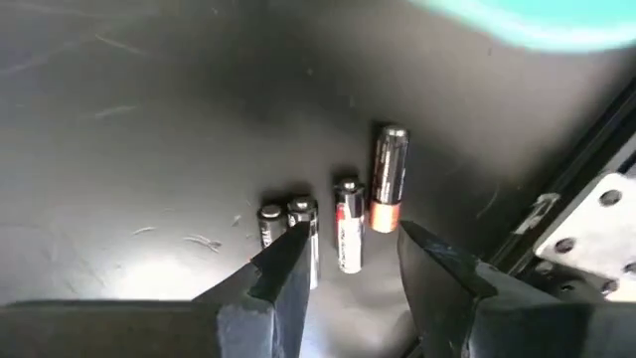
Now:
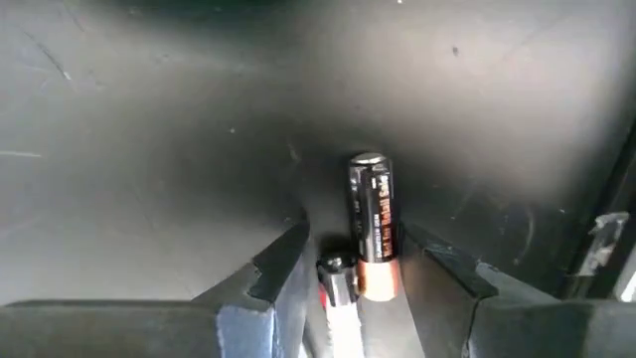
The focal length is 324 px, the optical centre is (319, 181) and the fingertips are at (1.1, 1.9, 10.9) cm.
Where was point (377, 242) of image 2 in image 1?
[389, 191]
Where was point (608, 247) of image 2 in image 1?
[539, 216]
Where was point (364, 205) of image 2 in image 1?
[385, 164]
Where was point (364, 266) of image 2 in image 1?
[375, 204]
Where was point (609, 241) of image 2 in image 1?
[541, 212]
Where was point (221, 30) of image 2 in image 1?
out of view
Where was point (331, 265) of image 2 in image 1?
[347, 187]
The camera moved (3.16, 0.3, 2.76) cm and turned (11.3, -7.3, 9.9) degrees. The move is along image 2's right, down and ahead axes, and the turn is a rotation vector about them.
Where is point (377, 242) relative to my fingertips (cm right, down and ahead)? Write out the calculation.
In image 1: (389, 191)
Lens distortion: small
With the camera's turn undone = (389, 191) rotated by (-11.3, 7.3, -9.9) degrees = (442, 241)
Disparity in x = 442 - 377 = 65 px
Pixels from centre = 442 - 319 = 123 px
Depth = (focal length * move right - pixels from centre * move ahead) / disparity = (324 * 3.16 - 123 * 2.76) / 65 = (1023.84 - 339.48) / 65 = 684.36 / 65 = 10.5 cm
Right of the camera = (x - centre x) * depth / focal length = (377 - 319) * 10.5 / 324 = 1.9 cm
Down from the camera = (y - centre y) * depth / focal length = (242 - 181) * 10.5 / 324 = 2.0 cm
From the fingertips = (right, down, depth) - fingertips = (1.9, 2.0, 10.5) - (1.1, 1.9, 10.9) = (0.8, 0.1, -0.4) cm
Is that point where the fingertips would close? yes
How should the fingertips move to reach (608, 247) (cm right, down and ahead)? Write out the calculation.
In image 1: (539, 216)
Lens distortion: small
With the camera's turn undone = (539, 216) rotated by (-11.3, 7.3, -9.9) degrees = (623, 242)
Disparity in x = 623 - 608 = 15 px
Pixels from centre = 623 - 319 = 304 px
Depth = (focal length * move right - pixels from centre * move ahead) / disparity = (324 * 3.16 - 304 * 2.76) / 15 = (1023.84 - 839.04) / 15 = 184.8 / 15 = 12.3 cm
Right of the camera ~ 11.2 cm
Down from the camera ~ 2.5 cm
From the fingertips = (right, down, depth) - fingertips = (11.2, 2.5, 12.3) - (1.1, 1.9, 10.9) = (10.1, 0.6, 1.4) cm
Is that point where the fingertips would close? no
